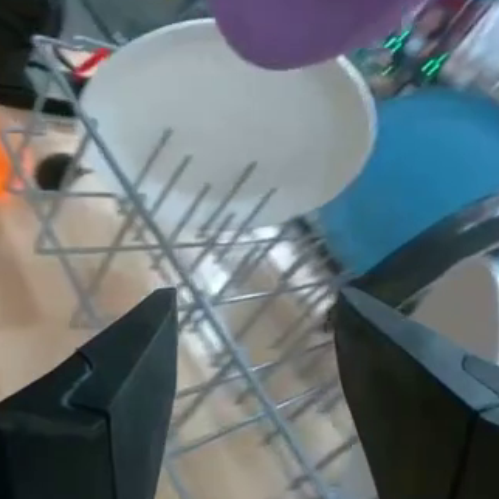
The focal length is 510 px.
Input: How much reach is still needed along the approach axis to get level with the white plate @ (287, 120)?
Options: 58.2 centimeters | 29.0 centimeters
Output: 29.0 centimeters
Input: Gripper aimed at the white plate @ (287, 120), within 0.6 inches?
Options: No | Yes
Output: No
